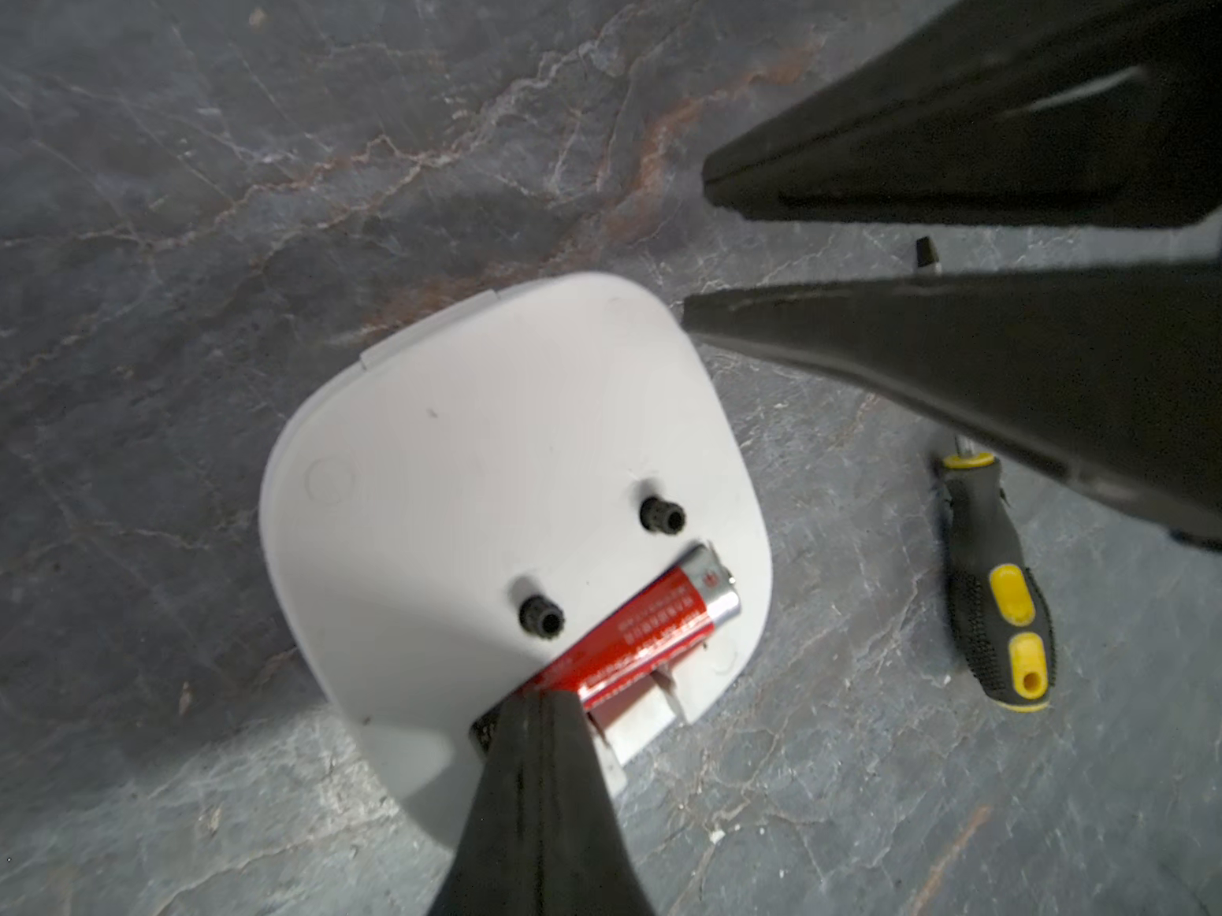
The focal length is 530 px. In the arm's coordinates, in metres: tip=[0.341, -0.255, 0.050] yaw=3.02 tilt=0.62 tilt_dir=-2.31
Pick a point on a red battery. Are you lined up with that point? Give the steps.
Red battery: pixel (686, 602)
Going straight down, the gripper lands at: (474, 651)
Offset right in the picture ≈ 0.029 m
Offset up in the picture ≈ 0.020 m
Picture right, in the arm's axes = (cos(yaw), sin(yaw)) = (cos(3.02), sin(3.02)) = (-0.993, 0.121)
Picture up, in the arm's axes = (-sin(yaw), cos(yaw)) = (-0.121, -0.993)
Move = offset right × picture right + offset up × picture up = 0.029 × (-0.993, 0.121) + 0.020 × (-0.121, -0.993) = (-0.031, -0.016) m
Target = tip + move = (0.341, -0.255) + (-0.031, -0.016) = (0.310, -0.271) m
Length of the move = √((-0.031)² + (-0.016)²) = 0.035 m
Lined up (within 0.02 m)? 0.035 ≥ 0.02, so no
